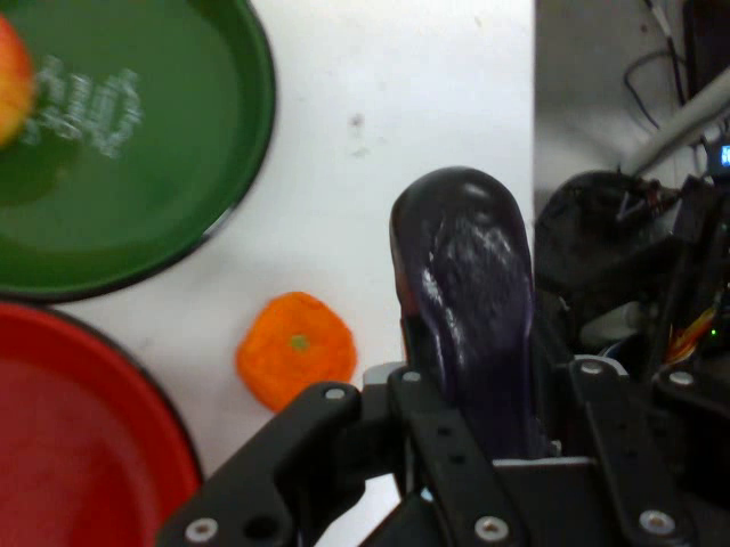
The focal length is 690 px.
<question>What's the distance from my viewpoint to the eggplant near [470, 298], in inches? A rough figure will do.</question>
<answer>That's 7 inches.</answer>
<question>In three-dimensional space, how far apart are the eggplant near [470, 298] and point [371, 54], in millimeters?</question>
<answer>The distance is about 269 millimeters.</answer>
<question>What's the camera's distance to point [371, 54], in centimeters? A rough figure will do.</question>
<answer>41 centimeters, roughly.</answer>
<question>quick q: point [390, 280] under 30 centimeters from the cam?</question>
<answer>No.</answer>
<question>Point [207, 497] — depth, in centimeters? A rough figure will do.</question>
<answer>Around 11 centimeters.</answer>
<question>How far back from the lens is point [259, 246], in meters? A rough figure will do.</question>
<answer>0.37 meters.</answer>
